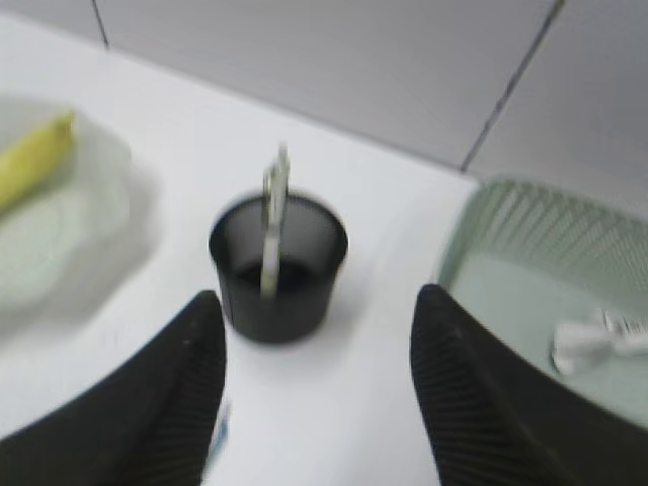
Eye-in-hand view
Input: What forward distance along the tool axis separates the fingertips from the pen holder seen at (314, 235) (cm)?
Output: About 20.4 cm
